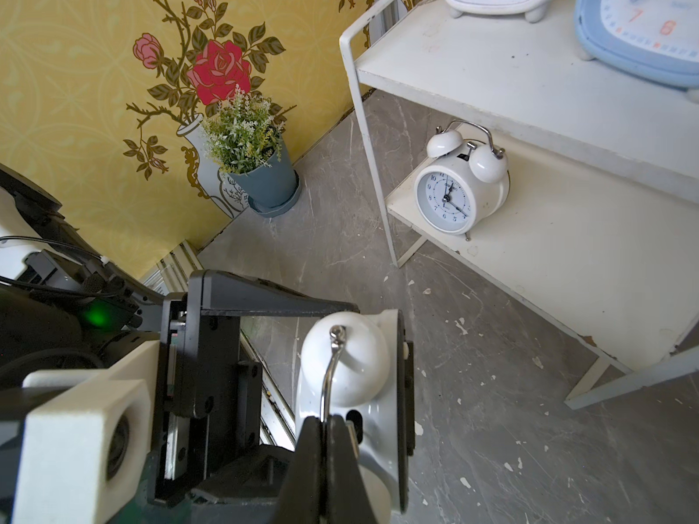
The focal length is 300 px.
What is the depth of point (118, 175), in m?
0.590
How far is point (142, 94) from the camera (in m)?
0.546
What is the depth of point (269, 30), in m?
0.617
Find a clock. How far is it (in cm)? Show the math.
Position in the image: (462, 187)
Endpoints: (425, 166), (507, 194)
Apparent span = √((507 - 425)² + (194 - 166)²) = 87 px
Actual span ≈ 8.3 cm
Distance from the camera = focal length × actual span / apparent span = 300 × 8.3 / 87 = 28.6 cm
